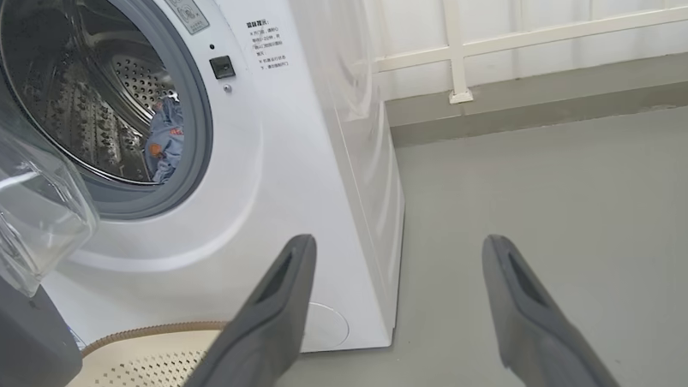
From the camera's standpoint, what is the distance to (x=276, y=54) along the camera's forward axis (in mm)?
397

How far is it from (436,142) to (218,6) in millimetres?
865

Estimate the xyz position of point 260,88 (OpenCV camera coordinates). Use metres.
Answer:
(-0.081, -0.103, 0.419)

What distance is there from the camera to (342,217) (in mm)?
489

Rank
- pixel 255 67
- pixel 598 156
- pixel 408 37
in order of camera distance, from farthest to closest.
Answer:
pixel 408 37
pixel 598 156
pixel 255 67

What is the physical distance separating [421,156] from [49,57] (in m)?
0.811

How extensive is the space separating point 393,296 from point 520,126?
2.248 feet

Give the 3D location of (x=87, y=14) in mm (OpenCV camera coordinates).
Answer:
(-413, -289, 699)

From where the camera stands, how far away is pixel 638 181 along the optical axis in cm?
78.7

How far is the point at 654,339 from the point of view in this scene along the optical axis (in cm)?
51.3

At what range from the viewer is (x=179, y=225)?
0.561 metres

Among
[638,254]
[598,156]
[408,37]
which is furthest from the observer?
[408,37]

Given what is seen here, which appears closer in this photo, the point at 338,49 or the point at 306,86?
the point at 306,86

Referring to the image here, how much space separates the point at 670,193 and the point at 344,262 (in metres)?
0.653

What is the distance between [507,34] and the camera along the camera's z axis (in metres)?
1.055

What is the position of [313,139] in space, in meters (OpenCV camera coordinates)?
(-0.031, -0.057, 0.439)

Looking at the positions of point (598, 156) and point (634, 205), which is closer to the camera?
point (634, 205)

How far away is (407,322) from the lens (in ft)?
2.159

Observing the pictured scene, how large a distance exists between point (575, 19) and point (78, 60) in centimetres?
112.2

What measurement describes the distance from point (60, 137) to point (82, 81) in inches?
6.16

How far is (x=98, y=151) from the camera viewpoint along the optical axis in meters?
0.662

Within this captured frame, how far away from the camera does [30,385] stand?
11.13 inches

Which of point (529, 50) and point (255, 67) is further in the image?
point (529, 50)
